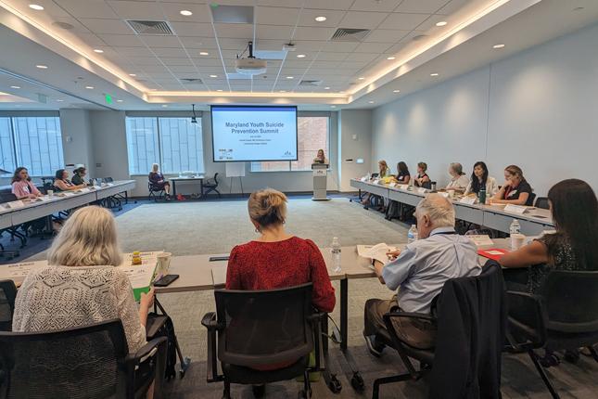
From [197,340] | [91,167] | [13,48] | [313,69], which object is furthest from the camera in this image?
[91,167]

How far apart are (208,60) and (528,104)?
17.3ft

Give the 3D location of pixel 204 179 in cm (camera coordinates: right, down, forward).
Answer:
(-310, -65, 1120)

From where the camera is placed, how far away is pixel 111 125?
10.6 metres

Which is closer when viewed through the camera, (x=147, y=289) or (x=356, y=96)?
(x=147, y=289)

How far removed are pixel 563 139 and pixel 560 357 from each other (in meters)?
3.49

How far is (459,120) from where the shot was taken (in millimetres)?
6773

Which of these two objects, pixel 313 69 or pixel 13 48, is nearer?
pixel 13 48

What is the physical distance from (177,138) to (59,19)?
23.0ft

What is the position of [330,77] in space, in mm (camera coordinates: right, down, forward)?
(711, -2749, 7711)

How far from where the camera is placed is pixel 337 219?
7258 millimetres

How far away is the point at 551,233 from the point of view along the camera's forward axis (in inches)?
73.1

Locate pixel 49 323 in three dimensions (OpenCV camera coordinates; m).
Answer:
(-0.89, 0.44, 1.21)

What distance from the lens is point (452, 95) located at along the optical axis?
6938 millimetres

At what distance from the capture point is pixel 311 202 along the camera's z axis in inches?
383

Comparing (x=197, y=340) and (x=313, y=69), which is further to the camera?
(x=313, y=69)

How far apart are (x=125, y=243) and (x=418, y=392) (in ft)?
16.5

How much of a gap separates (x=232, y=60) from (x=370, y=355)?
5.50 metres

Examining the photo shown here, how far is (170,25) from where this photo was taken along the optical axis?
14.6 feet

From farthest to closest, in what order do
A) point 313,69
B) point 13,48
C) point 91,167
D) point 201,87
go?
point 91,167 → point 201,87 → point 313,69 → point 13,48

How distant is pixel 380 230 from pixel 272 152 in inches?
202

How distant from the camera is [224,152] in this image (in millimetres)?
10172

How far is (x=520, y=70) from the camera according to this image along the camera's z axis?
5.23m
